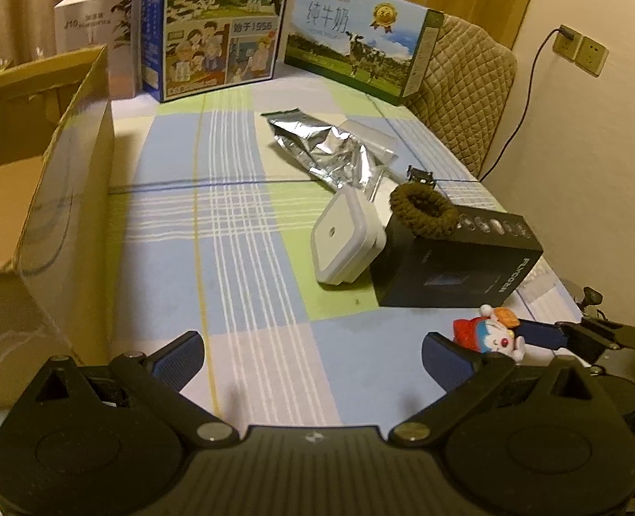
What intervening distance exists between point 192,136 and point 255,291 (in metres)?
0.252

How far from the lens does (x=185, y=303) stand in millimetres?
237

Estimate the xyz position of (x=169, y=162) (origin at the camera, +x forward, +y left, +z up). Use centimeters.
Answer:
(34.8, 16.8, 10.8)

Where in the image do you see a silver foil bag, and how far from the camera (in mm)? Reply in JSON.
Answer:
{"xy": [323, 147], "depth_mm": 359}

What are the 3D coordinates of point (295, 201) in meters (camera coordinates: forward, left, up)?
(0.340, 0.023, 0.057)

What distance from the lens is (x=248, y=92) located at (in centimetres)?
50.9

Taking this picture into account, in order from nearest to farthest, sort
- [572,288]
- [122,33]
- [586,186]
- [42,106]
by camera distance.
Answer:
[42,106] → [122,33] → [572,288] → [586,186]

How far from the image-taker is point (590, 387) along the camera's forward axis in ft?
0.206

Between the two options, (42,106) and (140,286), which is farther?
(42,106)

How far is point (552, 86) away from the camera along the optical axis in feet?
2.176

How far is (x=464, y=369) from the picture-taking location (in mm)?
96

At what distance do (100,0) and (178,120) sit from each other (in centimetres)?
24.2

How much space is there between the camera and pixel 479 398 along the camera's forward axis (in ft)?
0.227

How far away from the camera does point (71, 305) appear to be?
139mm

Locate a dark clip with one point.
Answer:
(420,175)

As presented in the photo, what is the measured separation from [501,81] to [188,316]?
98.9cm

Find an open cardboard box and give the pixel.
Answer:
(29, 202)

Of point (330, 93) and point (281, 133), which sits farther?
point (330, 93)

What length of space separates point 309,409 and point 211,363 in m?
0.071

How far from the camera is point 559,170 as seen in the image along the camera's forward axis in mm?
713
